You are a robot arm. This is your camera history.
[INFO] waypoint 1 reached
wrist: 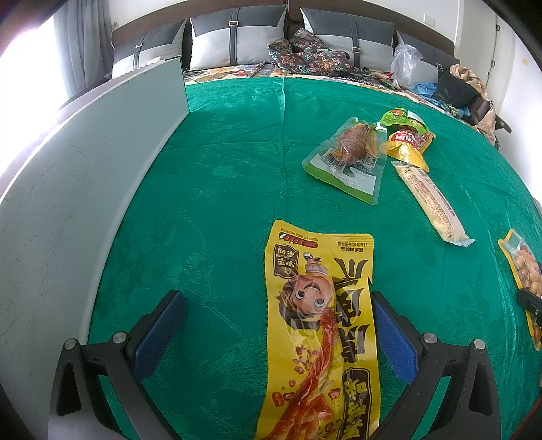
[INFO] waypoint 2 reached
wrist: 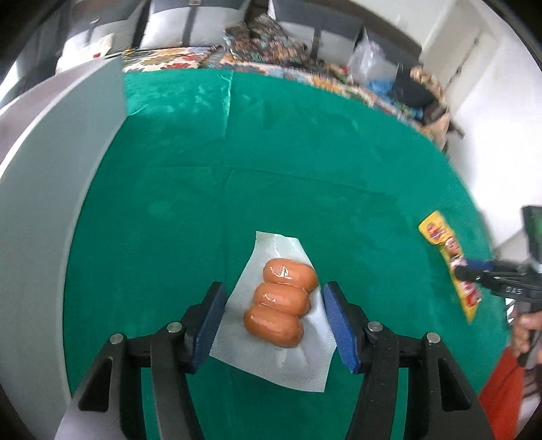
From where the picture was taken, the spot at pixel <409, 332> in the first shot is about 6.8cm away.
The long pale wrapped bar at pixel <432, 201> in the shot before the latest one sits 14.3cm from the camera.
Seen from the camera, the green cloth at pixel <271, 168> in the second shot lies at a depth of 21.2cm.
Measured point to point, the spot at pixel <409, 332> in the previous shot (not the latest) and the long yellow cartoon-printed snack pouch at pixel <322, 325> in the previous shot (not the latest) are 4.3cm apart.
